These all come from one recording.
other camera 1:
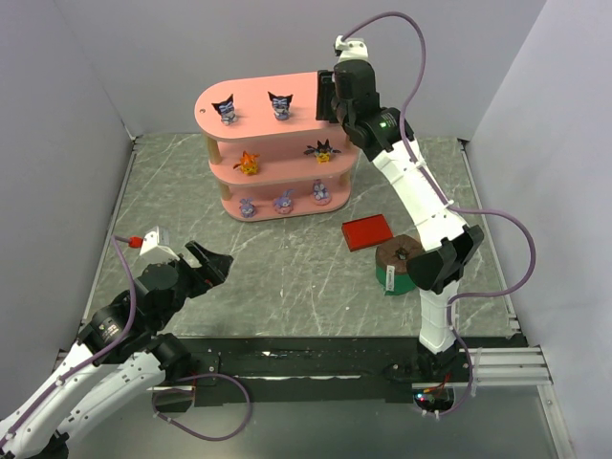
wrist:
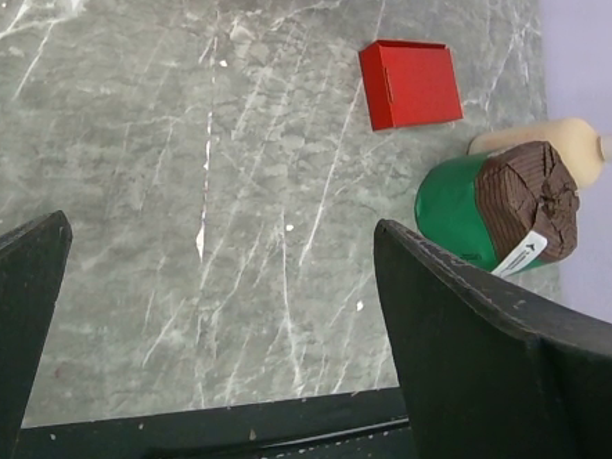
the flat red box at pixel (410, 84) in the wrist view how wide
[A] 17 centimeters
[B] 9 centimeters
[B] 9 centimeters
